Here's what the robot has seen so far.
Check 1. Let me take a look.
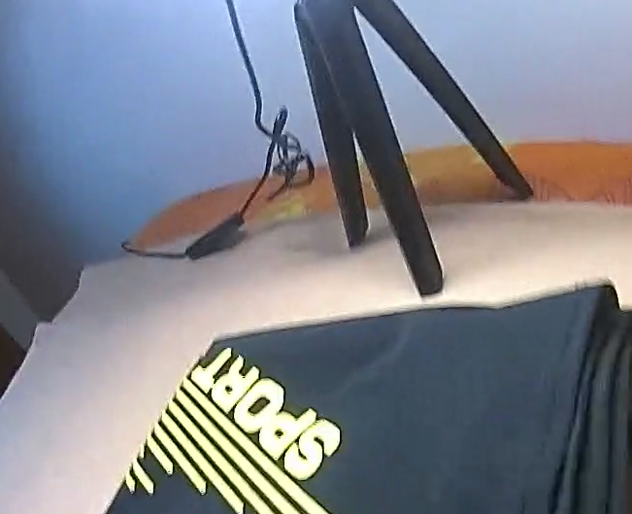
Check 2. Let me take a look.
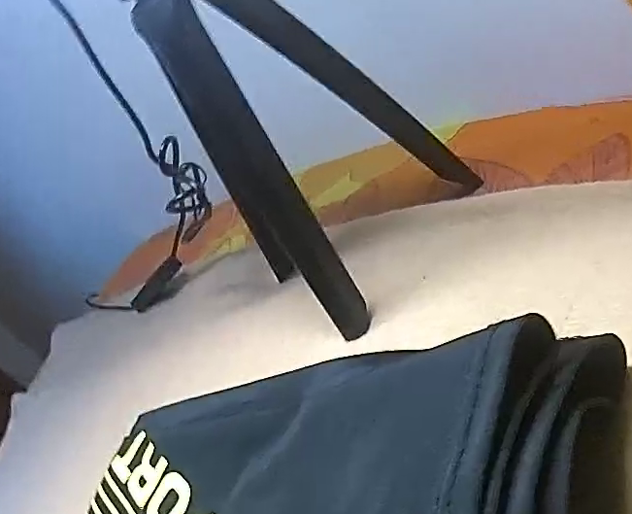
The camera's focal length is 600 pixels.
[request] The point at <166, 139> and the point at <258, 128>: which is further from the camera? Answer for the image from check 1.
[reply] The point at <166, 139>.
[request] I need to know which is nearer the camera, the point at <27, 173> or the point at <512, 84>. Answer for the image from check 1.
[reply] The point at <512, 84>.
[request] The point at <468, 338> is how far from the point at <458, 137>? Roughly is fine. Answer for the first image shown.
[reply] About 230 mm.
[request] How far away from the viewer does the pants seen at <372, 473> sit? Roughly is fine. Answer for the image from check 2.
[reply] About 136 mm.
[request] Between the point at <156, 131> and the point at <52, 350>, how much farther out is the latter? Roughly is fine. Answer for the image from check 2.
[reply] About 112 mm.
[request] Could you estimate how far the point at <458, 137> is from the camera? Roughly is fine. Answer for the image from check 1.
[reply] About 420 mm.
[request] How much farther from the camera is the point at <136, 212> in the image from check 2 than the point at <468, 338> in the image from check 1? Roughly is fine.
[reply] 392 mm.
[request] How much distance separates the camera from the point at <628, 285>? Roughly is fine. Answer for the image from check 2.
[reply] About 154 mm.
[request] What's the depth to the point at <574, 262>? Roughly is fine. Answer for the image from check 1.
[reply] About 256 mm.
